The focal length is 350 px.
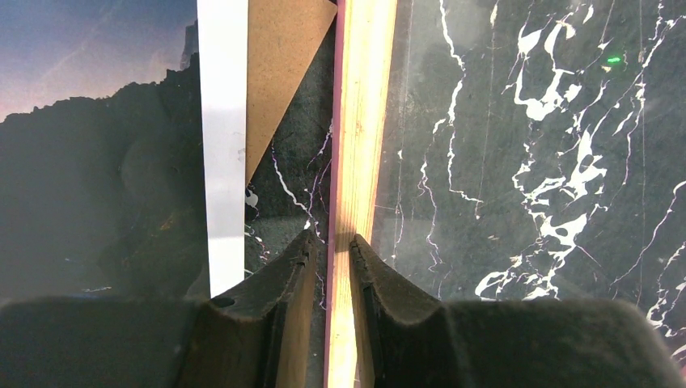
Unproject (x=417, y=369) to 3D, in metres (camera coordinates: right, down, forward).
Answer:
(0.011, 0.024, 0.047)

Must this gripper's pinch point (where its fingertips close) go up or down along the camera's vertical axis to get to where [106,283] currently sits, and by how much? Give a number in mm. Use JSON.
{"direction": "down", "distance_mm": 23}

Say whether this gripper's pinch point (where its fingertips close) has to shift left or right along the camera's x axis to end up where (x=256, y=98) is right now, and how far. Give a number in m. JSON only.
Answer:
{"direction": "left", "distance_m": 0.028}

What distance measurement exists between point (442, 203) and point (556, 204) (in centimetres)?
6.5

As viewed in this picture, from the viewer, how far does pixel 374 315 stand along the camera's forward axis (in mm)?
71

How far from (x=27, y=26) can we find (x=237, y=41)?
0.06m

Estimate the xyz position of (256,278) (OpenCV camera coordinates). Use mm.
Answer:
(-21, 21, 92)

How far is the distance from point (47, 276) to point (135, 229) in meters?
0.05

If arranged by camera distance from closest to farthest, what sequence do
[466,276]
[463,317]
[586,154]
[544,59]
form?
[463,317] < [544,59] < [586,154] < [466,276]

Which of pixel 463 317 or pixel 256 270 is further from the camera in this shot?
pixel 256 270

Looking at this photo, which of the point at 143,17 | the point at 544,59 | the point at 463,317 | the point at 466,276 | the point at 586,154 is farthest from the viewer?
the point at 466,276

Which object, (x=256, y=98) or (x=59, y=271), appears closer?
(x=256, y=98)

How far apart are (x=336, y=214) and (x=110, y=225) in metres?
0.10

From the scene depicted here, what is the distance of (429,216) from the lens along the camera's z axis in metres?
0.17

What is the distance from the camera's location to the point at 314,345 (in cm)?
21.5

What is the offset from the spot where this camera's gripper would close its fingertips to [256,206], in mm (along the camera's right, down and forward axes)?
(-34, -14, 9)

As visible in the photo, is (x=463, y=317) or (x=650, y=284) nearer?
(x=463, y=317)

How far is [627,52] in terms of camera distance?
144 mm

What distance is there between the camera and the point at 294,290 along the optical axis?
0.290 feet

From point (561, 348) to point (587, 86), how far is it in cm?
16.1

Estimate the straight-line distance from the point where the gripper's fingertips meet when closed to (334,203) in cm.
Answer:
1.6

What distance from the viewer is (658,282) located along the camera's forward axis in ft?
0.76

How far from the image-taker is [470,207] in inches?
6.92

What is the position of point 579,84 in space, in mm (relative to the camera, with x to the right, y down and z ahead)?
(105, -49, 149)

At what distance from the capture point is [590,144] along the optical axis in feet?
0.55

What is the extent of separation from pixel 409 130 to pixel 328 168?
39mm

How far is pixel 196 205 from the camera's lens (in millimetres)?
151
